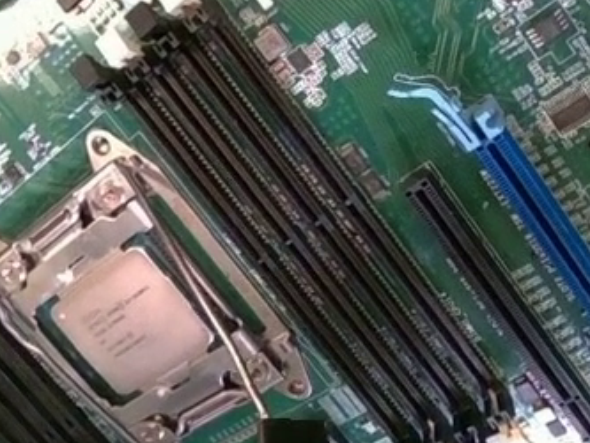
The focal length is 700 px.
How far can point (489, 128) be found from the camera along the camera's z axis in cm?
16.7

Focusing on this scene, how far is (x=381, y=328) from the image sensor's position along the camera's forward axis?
205 millimetres

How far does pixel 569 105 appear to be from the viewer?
17.8 cm

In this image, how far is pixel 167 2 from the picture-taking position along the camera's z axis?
0.542 ft

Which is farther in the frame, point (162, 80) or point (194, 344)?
point (194, 344)

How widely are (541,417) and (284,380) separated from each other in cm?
7.6

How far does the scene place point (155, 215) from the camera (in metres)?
0.199

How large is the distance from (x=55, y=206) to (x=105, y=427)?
8.2cm

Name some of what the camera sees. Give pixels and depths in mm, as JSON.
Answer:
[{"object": "metal-framed socket", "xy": [137, 293], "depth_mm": 206}, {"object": "green motherboard", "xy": [381, 66], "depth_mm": 181}]

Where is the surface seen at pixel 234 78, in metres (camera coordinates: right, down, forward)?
(-0.016, -0.038, 0.187)

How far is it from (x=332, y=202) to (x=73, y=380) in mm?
108

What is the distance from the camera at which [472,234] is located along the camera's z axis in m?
0.183

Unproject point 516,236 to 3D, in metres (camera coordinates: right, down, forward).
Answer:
(0.059, 0.004, 0.192)

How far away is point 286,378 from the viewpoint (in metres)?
0.216

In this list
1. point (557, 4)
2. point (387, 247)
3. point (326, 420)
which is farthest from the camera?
point (326, 420)

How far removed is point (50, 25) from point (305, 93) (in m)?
0.074

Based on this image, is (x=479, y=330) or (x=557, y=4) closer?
(x=557, y=4)

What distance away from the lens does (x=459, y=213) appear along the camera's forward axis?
0.610 ft
